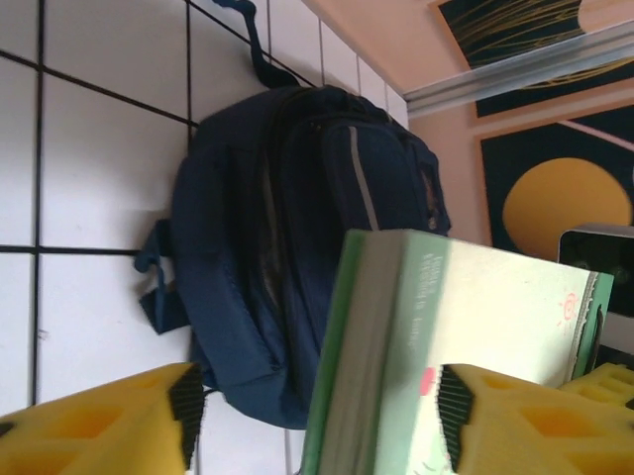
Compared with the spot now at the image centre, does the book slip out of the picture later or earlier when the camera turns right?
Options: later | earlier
later
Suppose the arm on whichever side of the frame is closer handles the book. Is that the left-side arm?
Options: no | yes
no
